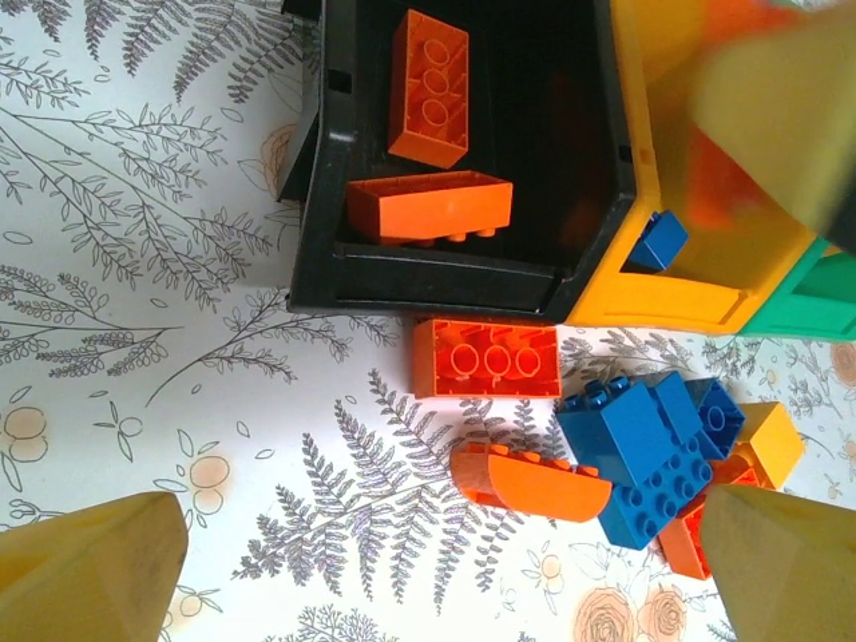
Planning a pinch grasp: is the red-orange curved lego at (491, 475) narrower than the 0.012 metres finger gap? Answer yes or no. No.
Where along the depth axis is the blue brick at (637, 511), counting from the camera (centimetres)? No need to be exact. Somewhere near 24 centimetres.
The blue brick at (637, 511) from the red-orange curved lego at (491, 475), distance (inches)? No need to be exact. 4 inches or so.
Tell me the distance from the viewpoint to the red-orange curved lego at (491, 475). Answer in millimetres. That's 198 millimetres.
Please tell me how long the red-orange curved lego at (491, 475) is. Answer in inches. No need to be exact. Looks like 3 inches.
